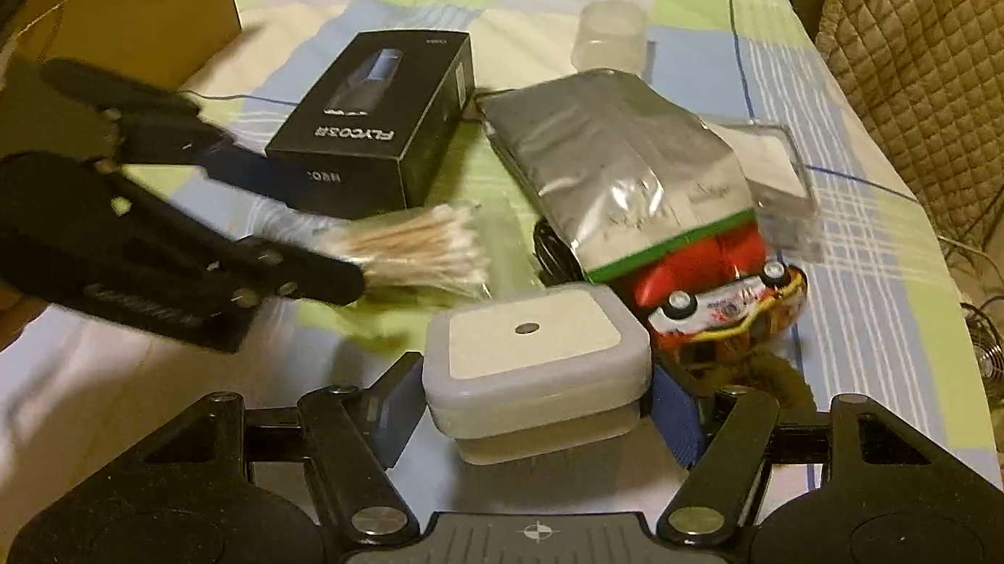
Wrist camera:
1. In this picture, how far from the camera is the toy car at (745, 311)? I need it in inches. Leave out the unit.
7.2
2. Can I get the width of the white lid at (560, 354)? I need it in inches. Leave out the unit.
2.1
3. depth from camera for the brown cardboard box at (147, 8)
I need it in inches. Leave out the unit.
12.7
